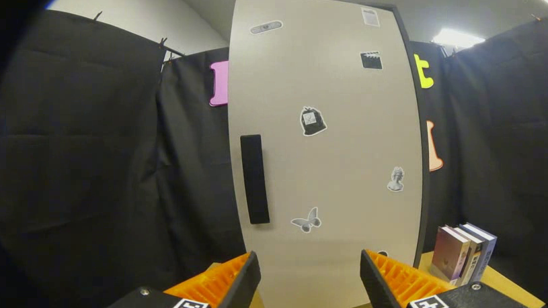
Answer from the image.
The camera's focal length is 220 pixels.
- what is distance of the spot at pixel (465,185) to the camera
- ~86.7 cm
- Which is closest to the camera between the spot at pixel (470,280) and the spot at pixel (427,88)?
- the spot at pixel (470,280)
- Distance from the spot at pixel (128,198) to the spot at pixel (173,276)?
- ~51.9 cm
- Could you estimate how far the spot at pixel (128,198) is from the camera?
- ~86.5 cm
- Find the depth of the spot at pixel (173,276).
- ~91.5 cm
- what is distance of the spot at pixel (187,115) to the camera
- ~114.8 cm
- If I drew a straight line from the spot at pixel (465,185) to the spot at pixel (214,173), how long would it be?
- ~135.7 cm
